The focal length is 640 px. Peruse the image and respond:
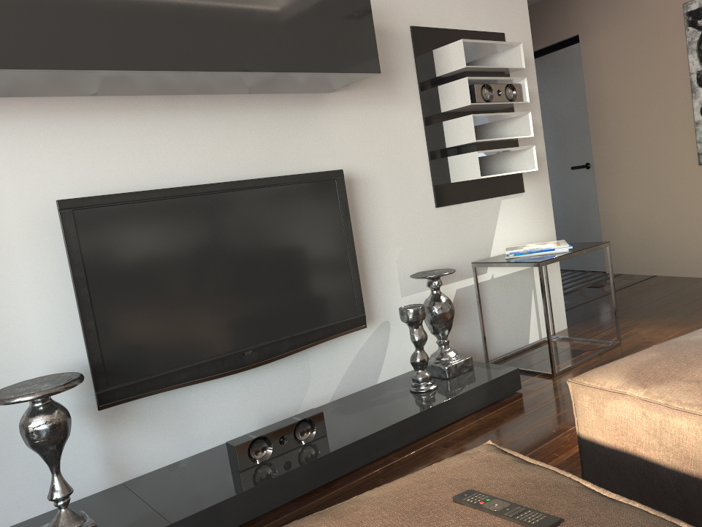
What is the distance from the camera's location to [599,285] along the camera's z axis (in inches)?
198

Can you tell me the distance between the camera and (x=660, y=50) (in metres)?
4.63

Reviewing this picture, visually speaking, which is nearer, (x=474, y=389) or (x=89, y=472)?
(x=89, y=472)

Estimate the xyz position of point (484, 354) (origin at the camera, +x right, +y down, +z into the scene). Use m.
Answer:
(0.71, 0.48, 3.36)

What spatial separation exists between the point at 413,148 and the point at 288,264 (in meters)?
0.98

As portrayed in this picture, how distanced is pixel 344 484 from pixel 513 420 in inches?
29.6

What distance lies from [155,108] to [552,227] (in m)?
2.38

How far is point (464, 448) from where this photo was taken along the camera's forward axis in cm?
239

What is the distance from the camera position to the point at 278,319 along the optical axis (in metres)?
2.58

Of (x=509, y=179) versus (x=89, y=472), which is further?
(x=509, y=179)

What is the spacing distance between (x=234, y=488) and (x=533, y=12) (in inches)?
202

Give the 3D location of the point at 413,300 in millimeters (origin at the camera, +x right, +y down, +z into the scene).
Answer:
(306, 180, 3150)

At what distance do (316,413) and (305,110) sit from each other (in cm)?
128

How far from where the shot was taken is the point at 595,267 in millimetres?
5679

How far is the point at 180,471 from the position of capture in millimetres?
2378

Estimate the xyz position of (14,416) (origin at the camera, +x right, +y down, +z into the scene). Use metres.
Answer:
(-1.07, 0.49, 2.20)

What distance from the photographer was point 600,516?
3.38 feet

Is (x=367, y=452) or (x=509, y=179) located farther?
(x=509, y=179)

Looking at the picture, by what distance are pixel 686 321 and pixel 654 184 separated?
1.73 metres

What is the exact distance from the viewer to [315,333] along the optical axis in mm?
2665

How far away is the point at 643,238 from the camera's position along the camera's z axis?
5081mm

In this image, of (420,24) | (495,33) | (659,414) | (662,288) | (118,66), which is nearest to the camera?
(659,414)

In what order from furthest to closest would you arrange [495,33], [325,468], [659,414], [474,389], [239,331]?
[495,33] → [474,389] → [239,331] → [325,468] → [659,414]
